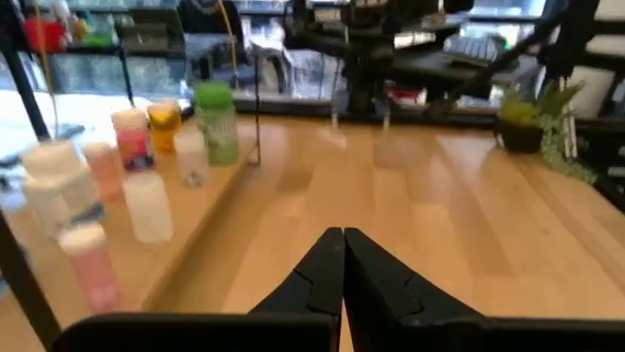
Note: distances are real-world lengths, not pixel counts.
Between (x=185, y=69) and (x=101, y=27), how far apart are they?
0.808 m

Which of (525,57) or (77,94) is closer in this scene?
(525,57)

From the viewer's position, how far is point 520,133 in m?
0.572

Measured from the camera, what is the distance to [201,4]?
268.3cm

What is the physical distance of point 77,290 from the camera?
0.866 feet

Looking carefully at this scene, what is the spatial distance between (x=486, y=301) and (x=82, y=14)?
3.331 metres

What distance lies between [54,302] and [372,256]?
275mm

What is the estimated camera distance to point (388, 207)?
1.516 feet

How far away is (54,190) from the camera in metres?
0.312

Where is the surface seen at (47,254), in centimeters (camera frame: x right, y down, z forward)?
(-22.5, 6.7, 29.6)

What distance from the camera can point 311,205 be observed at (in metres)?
0.463

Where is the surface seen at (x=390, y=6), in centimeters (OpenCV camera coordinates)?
(12.1, -26.2, 55.1)

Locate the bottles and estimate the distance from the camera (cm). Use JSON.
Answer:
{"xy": [132, 157], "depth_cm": 43.9}

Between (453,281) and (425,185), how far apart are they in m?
0.196

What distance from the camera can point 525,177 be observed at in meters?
0.547

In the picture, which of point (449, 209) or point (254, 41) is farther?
point (254, 41)

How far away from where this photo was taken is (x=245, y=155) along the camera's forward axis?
19.82 inches

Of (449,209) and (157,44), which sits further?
(157,44)
